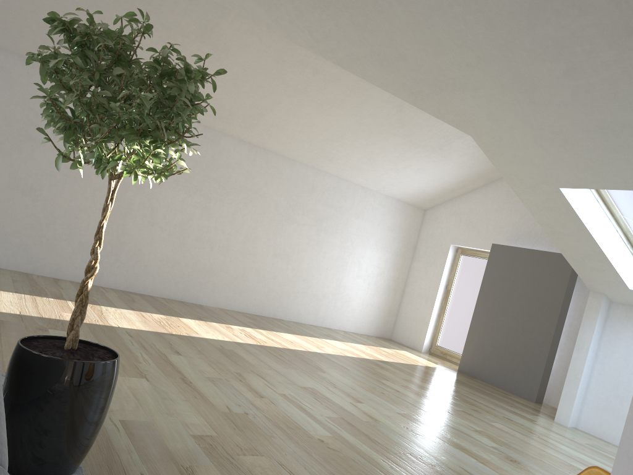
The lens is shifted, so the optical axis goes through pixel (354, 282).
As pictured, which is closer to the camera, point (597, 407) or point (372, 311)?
point (597, 407)

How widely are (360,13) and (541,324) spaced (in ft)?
17.6

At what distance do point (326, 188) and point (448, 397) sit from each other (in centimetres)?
480

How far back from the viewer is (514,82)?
4360 mm

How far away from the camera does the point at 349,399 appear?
17.2 ft

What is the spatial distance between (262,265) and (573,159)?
19.4 feet

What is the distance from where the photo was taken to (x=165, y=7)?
620 centimetres

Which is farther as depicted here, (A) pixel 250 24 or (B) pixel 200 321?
(B) pixel 200 321

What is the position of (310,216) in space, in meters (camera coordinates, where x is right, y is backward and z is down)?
(-0.79, -9.86, -1.20)

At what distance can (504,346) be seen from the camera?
869 cm

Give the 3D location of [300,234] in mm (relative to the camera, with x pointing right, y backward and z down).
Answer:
(-972, -9812, -864)

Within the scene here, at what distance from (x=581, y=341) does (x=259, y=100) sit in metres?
5.47

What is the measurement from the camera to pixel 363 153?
918 cm

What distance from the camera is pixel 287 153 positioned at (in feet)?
30.4

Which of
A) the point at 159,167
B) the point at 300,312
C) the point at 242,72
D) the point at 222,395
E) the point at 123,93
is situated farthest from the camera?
the point at 300,312

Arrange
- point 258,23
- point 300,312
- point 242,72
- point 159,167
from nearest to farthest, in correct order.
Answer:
point 159,167, point 258,23, point 242,72, point 300,312

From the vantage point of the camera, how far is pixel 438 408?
5.91m

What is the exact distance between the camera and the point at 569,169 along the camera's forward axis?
496 cm

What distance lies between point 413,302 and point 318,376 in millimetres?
5480

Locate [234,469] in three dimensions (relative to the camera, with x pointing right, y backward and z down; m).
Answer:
(-0.65, -2.98, 1.01)

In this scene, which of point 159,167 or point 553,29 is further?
point 553,29

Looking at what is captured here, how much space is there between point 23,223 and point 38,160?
2.88 ft

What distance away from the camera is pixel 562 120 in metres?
4.43
